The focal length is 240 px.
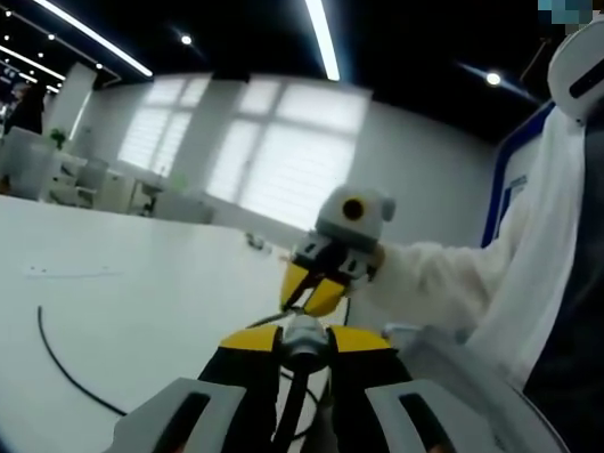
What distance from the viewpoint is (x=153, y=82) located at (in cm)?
297.7

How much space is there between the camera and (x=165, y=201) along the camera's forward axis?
1.380 meters

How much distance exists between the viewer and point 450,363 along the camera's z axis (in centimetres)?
20.2

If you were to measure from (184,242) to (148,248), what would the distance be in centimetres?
30.0

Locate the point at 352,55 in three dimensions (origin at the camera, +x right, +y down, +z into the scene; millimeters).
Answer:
(556, -1864, 2114)

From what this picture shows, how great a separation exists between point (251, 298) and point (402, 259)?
56.3 cm

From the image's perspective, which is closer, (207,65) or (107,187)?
(107,187)

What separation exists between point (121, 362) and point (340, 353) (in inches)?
14.56

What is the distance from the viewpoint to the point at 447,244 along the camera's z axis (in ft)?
7.117

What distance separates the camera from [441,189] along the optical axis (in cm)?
220.3

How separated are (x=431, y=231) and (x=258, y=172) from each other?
1944 millimetres

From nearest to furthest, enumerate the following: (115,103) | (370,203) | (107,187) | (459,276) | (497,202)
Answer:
(370,203)
(459,276)
(497,202)
(107,187)
(115,103)

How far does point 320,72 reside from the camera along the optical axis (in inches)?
96.15

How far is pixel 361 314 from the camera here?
84.39 inches

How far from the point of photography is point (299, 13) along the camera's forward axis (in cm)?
167.3

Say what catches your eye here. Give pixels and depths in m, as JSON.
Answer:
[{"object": "gland", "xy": [302, 334], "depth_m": 0.100}]

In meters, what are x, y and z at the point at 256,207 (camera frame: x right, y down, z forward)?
(-0.484, -0.207, 2.559)

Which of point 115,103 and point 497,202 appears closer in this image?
point 497,202
